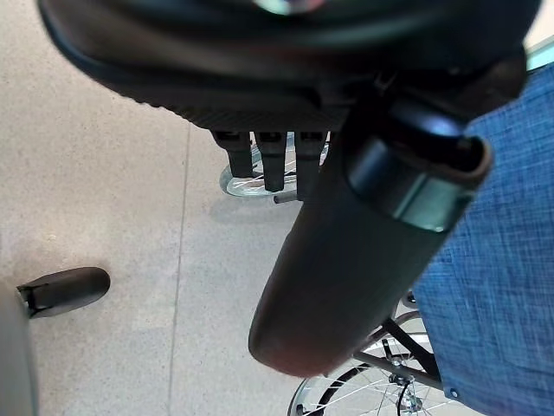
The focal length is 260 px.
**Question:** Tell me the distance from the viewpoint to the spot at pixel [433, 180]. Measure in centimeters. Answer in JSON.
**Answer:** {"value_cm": 4.4}

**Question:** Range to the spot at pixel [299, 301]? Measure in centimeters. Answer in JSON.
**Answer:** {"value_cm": 6.3}

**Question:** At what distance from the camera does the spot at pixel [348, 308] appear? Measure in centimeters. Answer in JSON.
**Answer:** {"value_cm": 6.1}

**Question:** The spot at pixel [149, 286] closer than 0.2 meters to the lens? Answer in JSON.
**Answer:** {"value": false}

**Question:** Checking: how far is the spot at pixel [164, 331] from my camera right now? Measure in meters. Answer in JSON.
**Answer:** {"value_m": 0.567}

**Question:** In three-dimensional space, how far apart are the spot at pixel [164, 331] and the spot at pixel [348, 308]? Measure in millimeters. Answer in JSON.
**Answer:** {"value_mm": 622}

